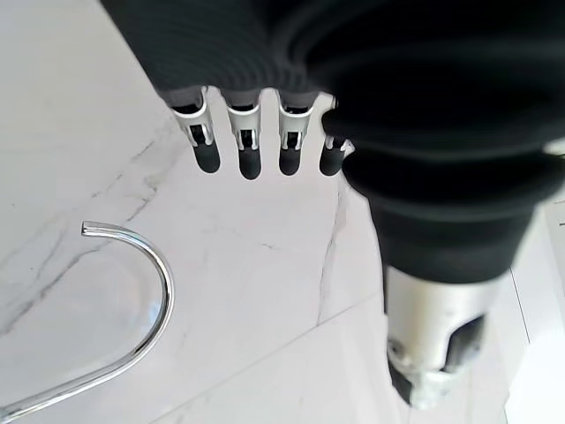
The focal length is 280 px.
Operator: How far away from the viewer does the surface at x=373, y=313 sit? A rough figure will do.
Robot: roughly 84 cm
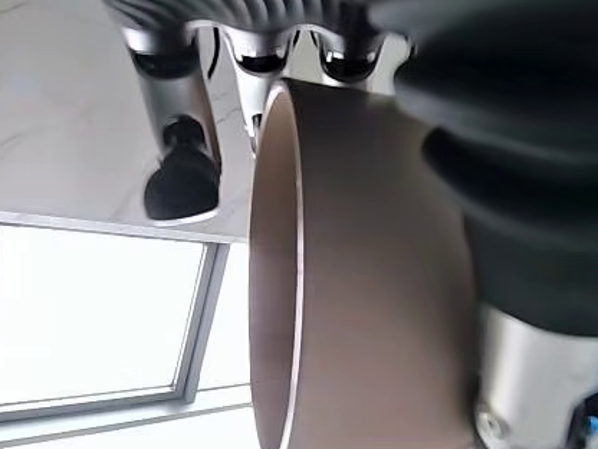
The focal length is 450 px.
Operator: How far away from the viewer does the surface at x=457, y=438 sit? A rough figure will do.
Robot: roughly 9 cm
